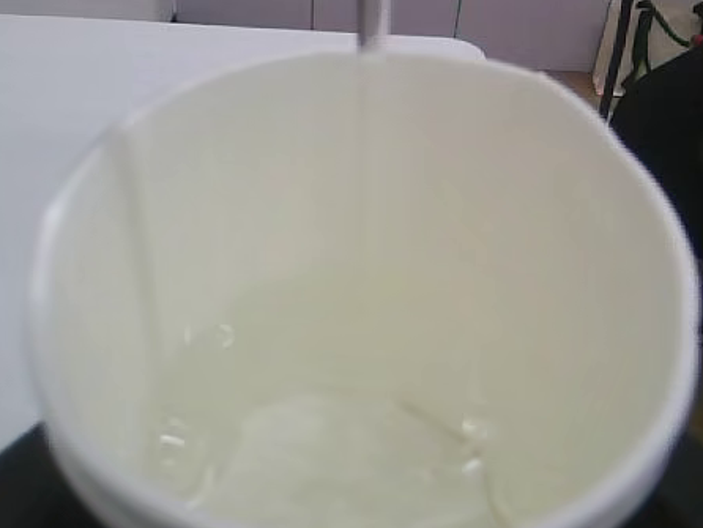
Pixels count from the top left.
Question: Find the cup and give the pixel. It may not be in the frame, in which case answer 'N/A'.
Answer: (368, 320)

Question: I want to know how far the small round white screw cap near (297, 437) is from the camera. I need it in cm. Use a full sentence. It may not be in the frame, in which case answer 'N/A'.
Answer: N/A

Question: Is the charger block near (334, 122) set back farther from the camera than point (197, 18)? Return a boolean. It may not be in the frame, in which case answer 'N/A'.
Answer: N/A

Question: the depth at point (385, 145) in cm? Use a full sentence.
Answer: In this image, the depth of point (385, 145) is roughly 12.4 centimetres.

